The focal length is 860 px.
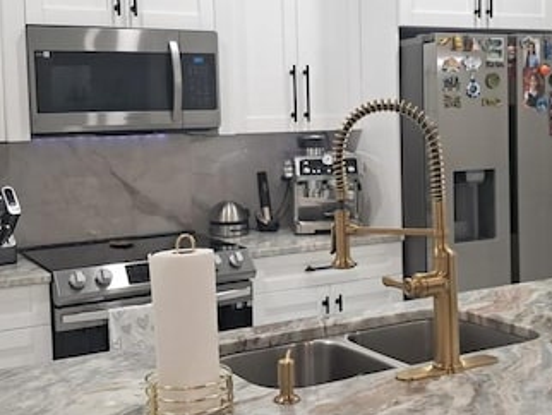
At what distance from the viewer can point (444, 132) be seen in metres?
3.74

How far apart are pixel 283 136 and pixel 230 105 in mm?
598

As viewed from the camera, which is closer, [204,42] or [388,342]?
[388,342]

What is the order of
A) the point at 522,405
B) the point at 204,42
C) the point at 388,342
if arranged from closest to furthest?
the point at 522,405 < the point at 388,342 < the point at 204,42

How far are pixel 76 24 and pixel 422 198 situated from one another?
1671 mm

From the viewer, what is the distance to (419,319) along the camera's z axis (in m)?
2.22

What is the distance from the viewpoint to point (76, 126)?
3383 mm

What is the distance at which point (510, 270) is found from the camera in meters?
3.99

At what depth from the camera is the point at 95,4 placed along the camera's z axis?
3393mm

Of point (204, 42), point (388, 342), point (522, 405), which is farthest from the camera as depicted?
point (204, 42)

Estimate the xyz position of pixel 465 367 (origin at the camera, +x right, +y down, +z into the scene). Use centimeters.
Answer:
(40, 33, 180)

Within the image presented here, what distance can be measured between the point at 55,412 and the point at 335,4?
9.36ft

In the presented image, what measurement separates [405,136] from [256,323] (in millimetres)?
1130

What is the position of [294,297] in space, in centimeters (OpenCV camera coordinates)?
(8, 38, 369)

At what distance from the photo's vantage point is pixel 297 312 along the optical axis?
3.71 m

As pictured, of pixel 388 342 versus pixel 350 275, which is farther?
pixel 350 275

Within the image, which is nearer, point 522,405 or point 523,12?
point 522,405

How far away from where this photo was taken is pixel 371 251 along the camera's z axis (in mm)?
3899

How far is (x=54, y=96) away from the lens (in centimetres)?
335

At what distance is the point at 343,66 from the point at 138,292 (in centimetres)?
154

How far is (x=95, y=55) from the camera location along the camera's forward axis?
3389 mm

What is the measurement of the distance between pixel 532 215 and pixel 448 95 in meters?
0.73

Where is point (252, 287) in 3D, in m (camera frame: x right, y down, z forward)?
(-0.09, 0.33, 3.56)
